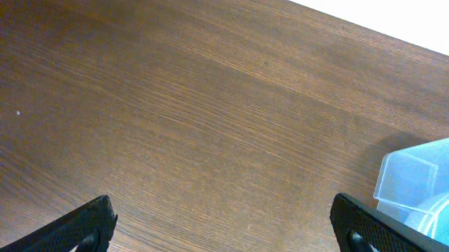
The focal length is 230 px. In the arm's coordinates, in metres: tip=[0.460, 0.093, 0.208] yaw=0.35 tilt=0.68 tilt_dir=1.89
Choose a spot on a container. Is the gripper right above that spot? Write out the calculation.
Container: at (412, 186)
Spot straight below the gripper: (220, 187)
Error right in the image ≈ 0.261 m
Error up in the image ≈ 0.004 m
Image right, in the arm's axes = (cos(yaw), sin(yaw)) = (cos(0.35), sin(0.35)) = (0.939, 0.343)
Image up, in the arm's axes = (-sin(yaw), cos(yaw)) = (-0.343, 0.939)
Move = error right · image right + error up · image up = 0.261 · (0.939, 0.343) + 0.004 · (-0.343, 0.939) = (0.244, 0.093) m
Goal = tip + move = (0.460, 0.093) + (0.244, 0.093) = (0.704, 0.186) m
Distance to move = √(0.244² + 0.093²) = 0.261 m
Lined up (within 0.02 m)? 0.261 ≥ 0.02, so no
